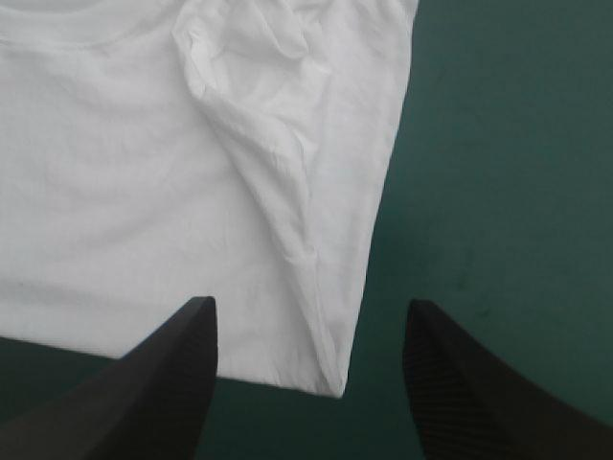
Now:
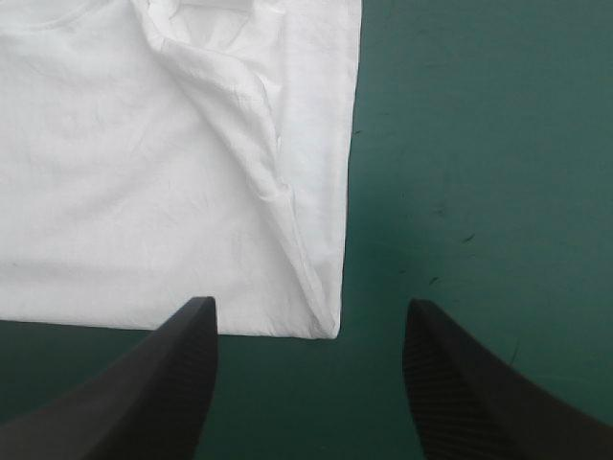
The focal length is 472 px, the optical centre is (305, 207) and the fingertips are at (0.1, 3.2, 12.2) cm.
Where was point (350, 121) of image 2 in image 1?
[381, 185]
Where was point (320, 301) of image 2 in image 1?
[331, 362]
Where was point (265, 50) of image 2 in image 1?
[307, 110]
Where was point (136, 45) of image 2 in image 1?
[173, 81]
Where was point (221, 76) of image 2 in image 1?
[262, 136]
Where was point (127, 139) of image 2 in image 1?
[152, 173]
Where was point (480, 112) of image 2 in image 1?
[511, 192]
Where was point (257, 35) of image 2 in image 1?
[300, 93]
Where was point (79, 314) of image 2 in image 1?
[83, 342]
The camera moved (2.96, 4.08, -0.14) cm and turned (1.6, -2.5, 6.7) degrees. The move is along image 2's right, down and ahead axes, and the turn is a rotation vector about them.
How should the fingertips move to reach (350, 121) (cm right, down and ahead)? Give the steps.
In image 1: (381, 185)
Lens distortion: small
With the camera's turn undone = (381, 185) rotated by (-1.6, 2.5, -6.7) degrees = (400, 188)
Disparity in y = 188 − 121 = 67 px
Pixels from centre = 188 − 207 = -19 px
Depth = (focal length × move down − pixels from centre × move ahead) ÷ disparity = (472 × 4.08 − (-19) × (-0.14)) ÷ 67 = (1925.76 − 2.66) ÷ 67 = 1923.1 ÷ 67 = 28.7 cm
Right of the camera = (x − centre x) × depth ÷ focal length = (350 − 305) × 28.7 ÷ 472 = 2.7 cm
Down from the camera = (y − centre y) × depth ÷ focal length = (121 − 207) × 28.7 ÷ 472 = -5.2 cm
From the fingertips = (right, down, depth) − fingertips = (2.7, -5.2, 28.7) − (0.1, 3.2, 12.2) = (2.6, -8.4, 16.5) cm
Between the fingers? no
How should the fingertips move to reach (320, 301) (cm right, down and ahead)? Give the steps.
In image 1: (331, 362)
Lens distortion: small
With the camera's turn undone = (331, 362) rotated by (-1.6, 2.5, -6.7) degrees = (371, 372)
Disparity in y = 372 − 301 = 71 px
Pixels from centre = 372 − 207 = 165 px
Depth = (focal length × move down − pixels from centre × move ahead) ÷ disparity = (472 × 4.08 − 165 × (-0.14)) ÷ 71 = (1925.76 − (-23.1)) ÷ 71 = 1948.86 ÷ 71 = 27.4 cm
Right of the camera = (x − centre x) × depth ÷ focal length = (320 − 305) × 27.4 ÷ 472 = 0.9 cm
Down from the camera = (y − centre y) × depth ÷ focal length = (301 − 207) × 27.4 ÷ 472 = 5.5 cm
From the fingertips = (right, down, depth) − fingertips = (0.9, 5.5, 27.4) − (0.1, 3.2, 12.2) = (0.8, 2.3, 15.2) cm
Between the fingers? no
